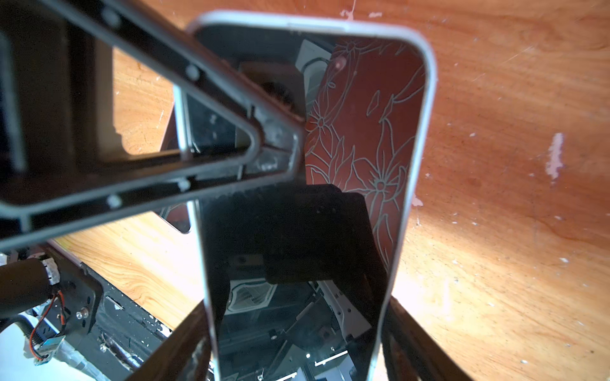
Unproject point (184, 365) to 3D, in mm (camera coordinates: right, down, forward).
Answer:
(-37, 55, 69)

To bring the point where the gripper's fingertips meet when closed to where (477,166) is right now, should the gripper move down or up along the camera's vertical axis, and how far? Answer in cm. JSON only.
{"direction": "up", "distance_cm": 6.3}

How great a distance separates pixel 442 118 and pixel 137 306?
385 mm

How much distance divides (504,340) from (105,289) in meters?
0.433

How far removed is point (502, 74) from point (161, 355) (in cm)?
23.7

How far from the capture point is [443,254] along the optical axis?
167 millimetres

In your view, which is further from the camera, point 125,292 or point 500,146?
point 125,292

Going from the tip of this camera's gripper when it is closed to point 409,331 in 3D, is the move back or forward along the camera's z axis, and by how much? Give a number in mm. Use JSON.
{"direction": "back", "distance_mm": 22}

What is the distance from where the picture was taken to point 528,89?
0.482 feet

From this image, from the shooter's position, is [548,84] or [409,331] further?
[548,84]

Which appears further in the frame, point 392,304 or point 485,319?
point 485,319

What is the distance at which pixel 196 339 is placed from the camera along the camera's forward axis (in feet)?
0.248

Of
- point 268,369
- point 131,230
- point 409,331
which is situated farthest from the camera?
point 131,230

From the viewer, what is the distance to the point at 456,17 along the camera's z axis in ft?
0.515

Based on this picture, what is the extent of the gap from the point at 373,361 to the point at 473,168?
5.67 inches

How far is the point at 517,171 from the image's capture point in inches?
5.94

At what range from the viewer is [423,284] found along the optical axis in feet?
0.564

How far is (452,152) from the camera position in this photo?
162 millimetres

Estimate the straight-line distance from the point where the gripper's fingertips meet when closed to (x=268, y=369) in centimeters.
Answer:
3.2

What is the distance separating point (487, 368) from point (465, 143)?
16.0 centimetres

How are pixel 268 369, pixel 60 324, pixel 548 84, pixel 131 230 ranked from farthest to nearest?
pixel 60 324, pixel 131 230, pixel 548 84, pixel 268 369

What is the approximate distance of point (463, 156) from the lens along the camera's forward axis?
160 millimetres

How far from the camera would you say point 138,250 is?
263 mm

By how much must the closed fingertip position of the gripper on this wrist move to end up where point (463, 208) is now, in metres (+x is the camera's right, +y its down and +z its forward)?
(0.126, -0.033, 0.067)

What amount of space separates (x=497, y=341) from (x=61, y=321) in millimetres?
505

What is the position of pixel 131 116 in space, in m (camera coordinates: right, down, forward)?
(-0.198, -0.076, 0.255)

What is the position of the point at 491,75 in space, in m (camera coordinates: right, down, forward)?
(0.138, -0.073, 0.153)
